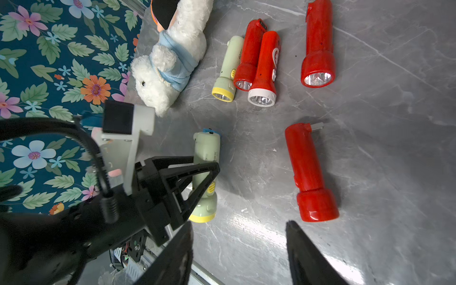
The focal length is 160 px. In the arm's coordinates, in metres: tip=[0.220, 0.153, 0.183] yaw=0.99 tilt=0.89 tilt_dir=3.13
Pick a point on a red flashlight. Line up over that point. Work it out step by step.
Red flashlight: at (317, 204)
Going straight down, the gripper lands at: (296, 205)
Gap right in the image ~ 0.025 m
Gap up in the image ~ 0.003 m
Image right, in the arm's axes = (cos(yaw), sin(yaw)) = (cos(0.99), sin(0.99)) = (0.549, 0.836)
Image up, in the arm's axes = (-sin(yaw), cos(yaw)) = (-0.836, 0.549)
Move = gap right * image right + gap up * image up = 0.025 * (0.549, 0.836) + 0.003 * (-0.836, 0.549) = (0.011, 0.023) m
New position = tip + move = (0.220, 0.153) + (0.011, 0.023) = (0.231, 0.176) m
Length of the move = sqrt(0.011**2 + 0.023**2) = 0.025 m
Already lined up (within 0.02 m)? 0.025 >= 0.02, so no
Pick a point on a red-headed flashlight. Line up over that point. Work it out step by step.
Red-headed flashlight: at (246, 71)
Going straight down, the gripper lands at: (296, 205)
Gap right in the image ~ -0.064 m
Gap up in the image ~ 0.203 m
Image right, in the arm's axes = (cos(yaw), sin(yaw)) = (cos(0.99), sin(0.99)) = (0.549, 0.836)
Image up, in the arm's axes = (-sin(yaw), cos(yaw)) = (-0.836, 0.549)
Move = gap right * image right + gap up * image up = -0.064 * (0.549, 0.836) + 0.203 * (-0.836, 0.549) = (-0.205, 0.058) m
New position = tip + move = (0.220, 0.153) + (-0.205, 0.058) = (0.015, 0.211) m
Length of the move = sqrt((-0.205)**2 + 0.058**2) = 0.213 m
Already lined up (within 0.02 m)? 0.213 >= 0.02, so no
